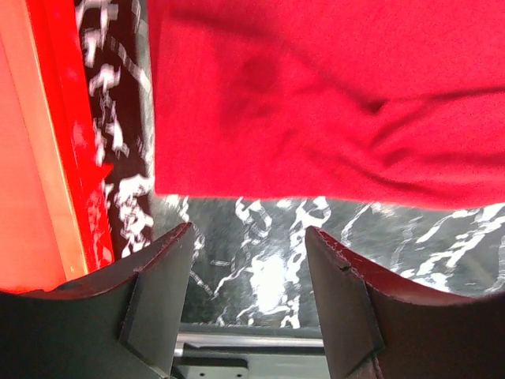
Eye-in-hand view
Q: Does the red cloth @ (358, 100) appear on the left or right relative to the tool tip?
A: Right.
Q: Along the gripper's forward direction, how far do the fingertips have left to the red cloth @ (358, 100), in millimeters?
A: Around 97 millimeters.
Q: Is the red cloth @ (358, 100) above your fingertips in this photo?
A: Yes.
